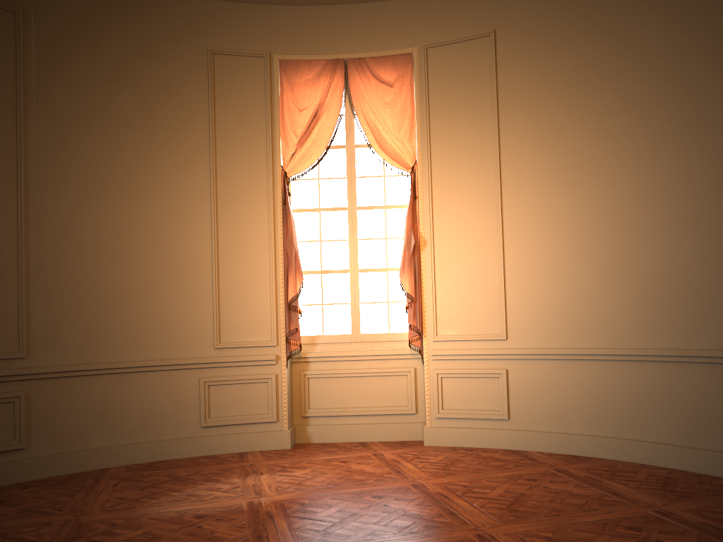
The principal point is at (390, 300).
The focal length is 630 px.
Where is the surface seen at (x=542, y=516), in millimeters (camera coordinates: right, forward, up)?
(885, 3639, -1258)

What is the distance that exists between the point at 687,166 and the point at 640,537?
2736 mm

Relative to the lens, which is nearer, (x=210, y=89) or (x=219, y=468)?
(x=219, y=468)

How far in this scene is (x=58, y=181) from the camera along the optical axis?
17.1ft

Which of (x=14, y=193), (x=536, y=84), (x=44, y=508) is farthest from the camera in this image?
(x=536, y=84)

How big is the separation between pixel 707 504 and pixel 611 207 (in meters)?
2.37

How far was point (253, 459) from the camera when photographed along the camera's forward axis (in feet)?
18.0

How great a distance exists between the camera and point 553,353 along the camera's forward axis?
532 centimetres

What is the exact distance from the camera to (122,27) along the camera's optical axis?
557 cm

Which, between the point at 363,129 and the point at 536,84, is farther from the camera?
the point at 363,129

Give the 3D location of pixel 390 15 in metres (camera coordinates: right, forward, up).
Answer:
(0.00, 6.03, 2.74)

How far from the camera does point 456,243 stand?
580 centimetres

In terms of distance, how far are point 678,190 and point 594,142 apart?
0.84 metres

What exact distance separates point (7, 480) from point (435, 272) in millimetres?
3888

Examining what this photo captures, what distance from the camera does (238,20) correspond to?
598 cm

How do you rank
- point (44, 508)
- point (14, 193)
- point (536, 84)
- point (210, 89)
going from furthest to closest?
point (210, 89) > point (536, 84) > point (14, 193) > point (44, 508)

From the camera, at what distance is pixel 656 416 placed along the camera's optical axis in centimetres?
478

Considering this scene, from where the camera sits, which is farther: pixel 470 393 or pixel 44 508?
pixel 470 393

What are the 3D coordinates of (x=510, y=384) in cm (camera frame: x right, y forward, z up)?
(106, 556, -76)

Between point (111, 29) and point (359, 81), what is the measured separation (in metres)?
2.25

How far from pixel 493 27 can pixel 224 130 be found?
2.66 metres

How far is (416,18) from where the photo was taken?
597 centimetres

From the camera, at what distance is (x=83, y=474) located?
509cm
